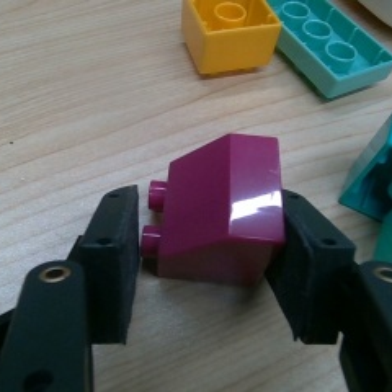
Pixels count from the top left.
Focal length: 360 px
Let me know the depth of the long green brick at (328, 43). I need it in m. 0.16
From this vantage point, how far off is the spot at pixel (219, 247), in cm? 8
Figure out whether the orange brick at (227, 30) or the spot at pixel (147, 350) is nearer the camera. spot at pixel (147, 350)
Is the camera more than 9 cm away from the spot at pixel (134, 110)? Yep
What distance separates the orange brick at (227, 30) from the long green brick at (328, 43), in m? 0.05
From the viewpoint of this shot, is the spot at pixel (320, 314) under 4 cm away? Nope
